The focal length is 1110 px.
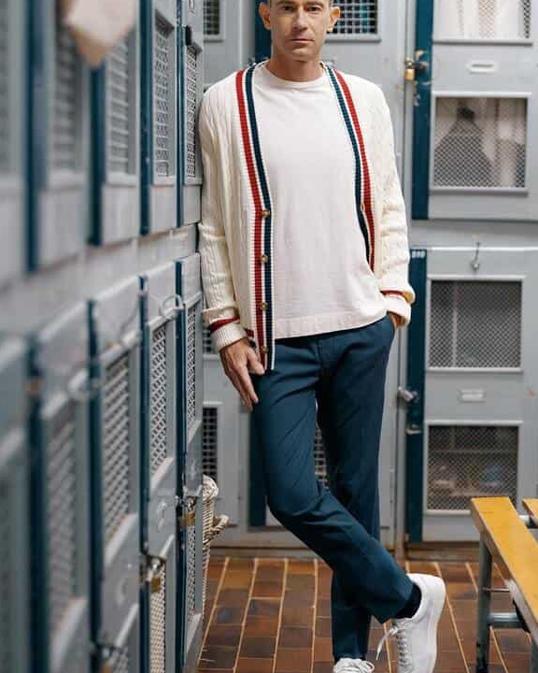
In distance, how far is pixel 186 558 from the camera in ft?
9.65

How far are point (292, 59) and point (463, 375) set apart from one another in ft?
5.57

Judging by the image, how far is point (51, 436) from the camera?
158 cm

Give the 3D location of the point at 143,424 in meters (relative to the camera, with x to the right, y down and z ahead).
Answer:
(-0.25, 0.18, 2.24)

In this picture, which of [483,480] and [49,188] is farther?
[483,480]

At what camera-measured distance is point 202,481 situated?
320 centimetres

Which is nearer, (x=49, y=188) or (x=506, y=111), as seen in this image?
(x=49, y=188)

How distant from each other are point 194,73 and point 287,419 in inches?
38.5

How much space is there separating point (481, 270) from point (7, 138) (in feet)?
9.75

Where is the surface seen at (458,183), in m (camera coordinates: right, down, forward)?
(0.70, -0.57, 4.10)

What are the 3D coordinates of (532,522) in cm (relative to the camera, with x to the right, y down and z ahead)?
(77, 54, 322)

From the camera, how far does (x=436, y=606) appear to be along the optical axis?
3.08 metres

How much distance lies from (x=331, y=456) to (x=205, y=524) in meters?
0.61

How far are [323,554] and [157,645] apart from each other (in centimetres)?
55

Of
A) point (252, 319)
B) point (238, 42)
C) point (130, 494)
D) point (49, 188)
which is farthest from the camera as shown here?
point (238, 42)

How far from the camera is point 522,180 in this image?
4076 millimetres

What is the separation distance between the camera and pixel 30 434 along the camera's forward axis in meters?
1.44

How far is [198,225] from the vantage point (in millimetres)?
3032

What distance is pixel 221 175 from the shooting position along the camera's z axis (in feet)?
9.61

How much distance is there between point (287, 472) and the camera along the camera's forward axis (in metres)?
2.86

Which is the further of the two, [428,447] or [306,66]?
[428,447]

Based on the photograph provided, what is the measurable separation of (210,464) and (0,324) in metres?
2.98

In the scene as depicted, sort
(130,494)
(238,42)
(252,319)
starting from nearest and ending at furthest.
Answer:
1. (130,494)
2. (252,319)
3. (238,42)
